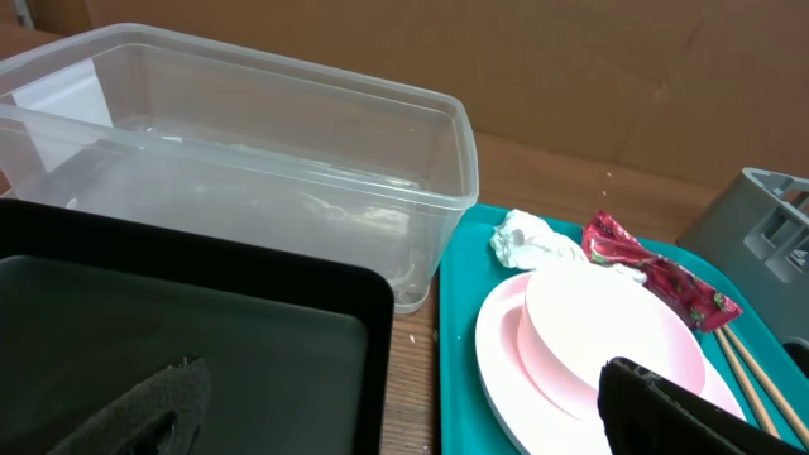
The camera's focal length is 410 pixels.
Is the red wrapper more or less of a hazard to an arm working on the right side of the view than to one on the left? -> more
Is the statement 'the red wrapper is to the right of the gripper, as the camera sees it' false or true? -> true
